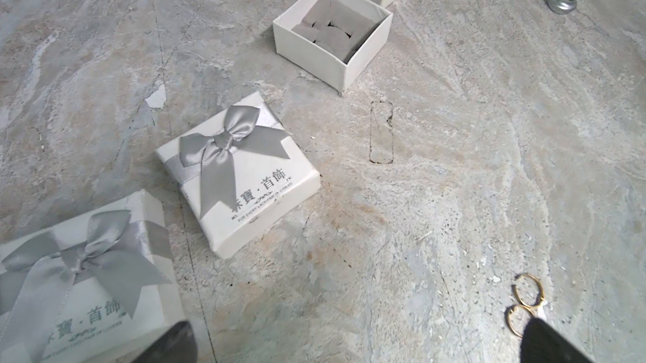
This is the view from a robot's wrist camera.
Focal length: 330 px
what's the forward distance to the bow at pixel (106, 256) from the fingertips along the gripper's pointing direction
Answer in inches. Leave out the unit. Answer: 2.6
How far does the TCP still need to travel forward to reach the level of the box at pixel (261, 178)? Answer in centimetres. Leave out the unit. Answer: 11.0
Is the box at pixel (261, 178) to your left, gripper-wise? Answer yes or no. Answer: Yes
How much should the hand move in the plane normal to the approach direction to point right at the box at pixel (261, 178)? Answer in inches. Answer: 2.3 to the left / 0.9 down
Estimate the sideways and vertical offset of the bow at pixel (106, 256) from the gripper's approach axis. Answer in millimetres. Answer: 131 to the left / 40 down
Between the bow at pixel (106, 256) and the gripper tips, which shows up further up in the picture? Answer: The bow at pixel (106, 256)
